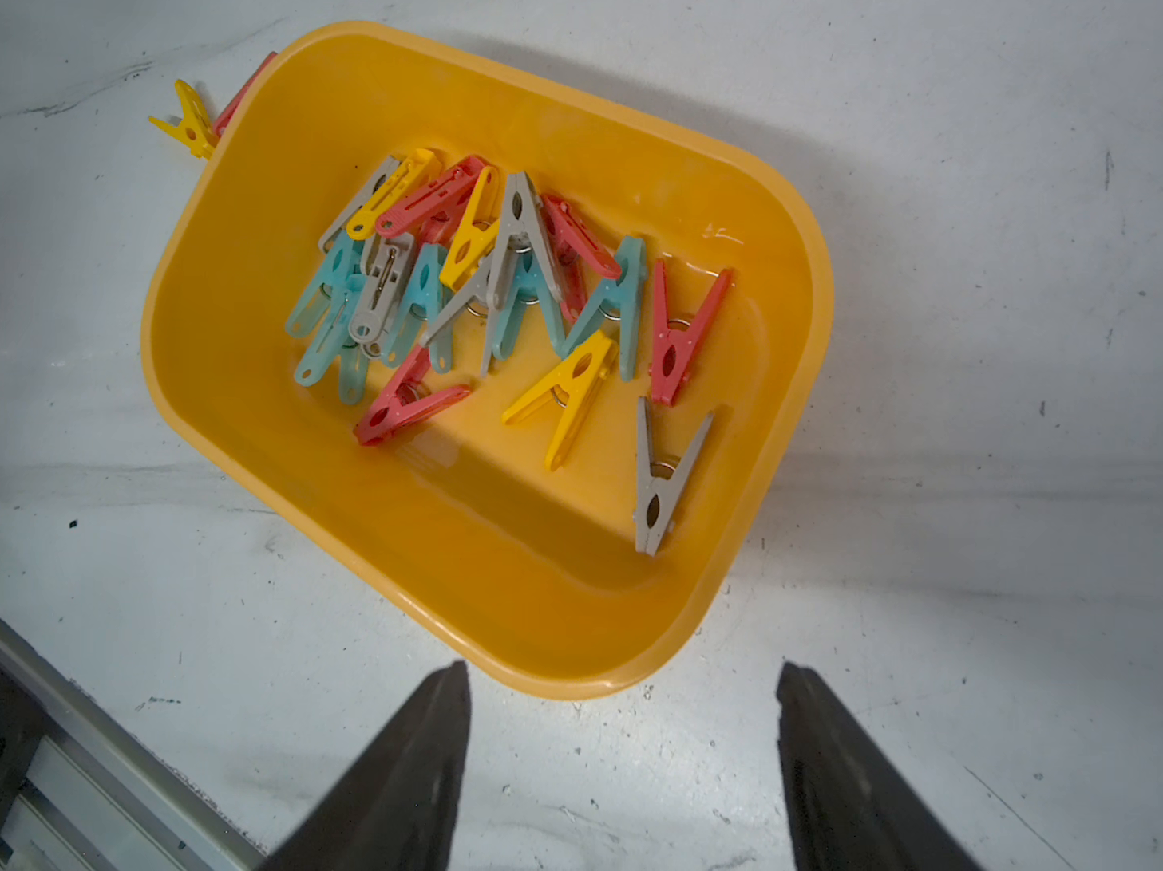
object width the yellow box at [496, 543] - 17cm
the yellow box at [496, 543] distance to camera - 22cm
